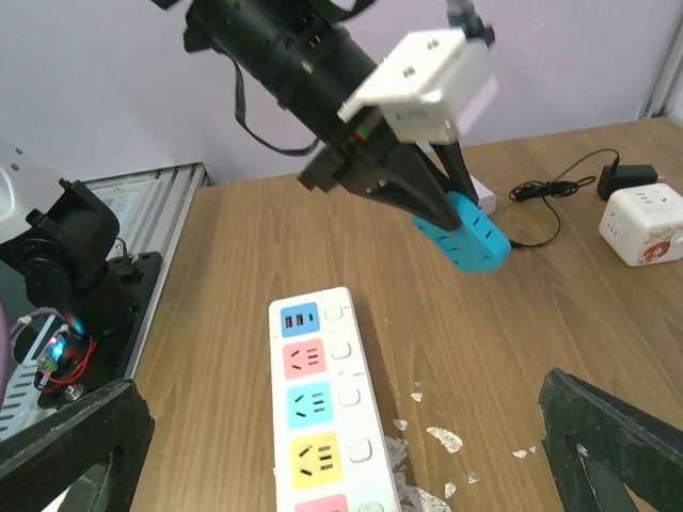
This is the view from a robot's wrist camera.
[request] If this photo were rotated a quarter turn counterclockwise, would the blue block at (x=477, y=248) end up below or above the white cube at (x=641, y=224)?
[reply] below
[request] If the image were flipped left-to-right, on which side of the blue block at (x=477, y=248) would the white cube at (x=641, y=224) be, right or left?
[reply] left
